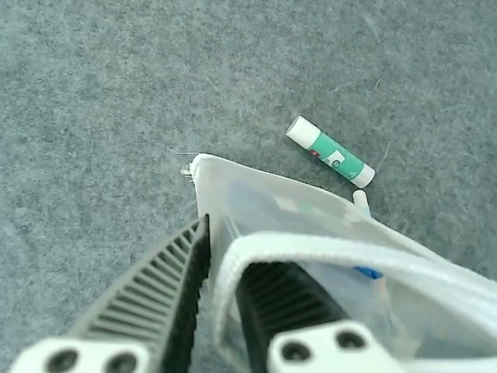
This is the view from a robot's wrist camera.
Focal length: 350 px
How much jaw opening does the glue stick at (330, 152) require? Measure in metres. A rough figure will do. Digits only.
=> 0.02
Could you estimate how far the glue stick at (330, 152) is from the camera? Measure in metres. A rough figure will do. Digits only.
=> 0.27
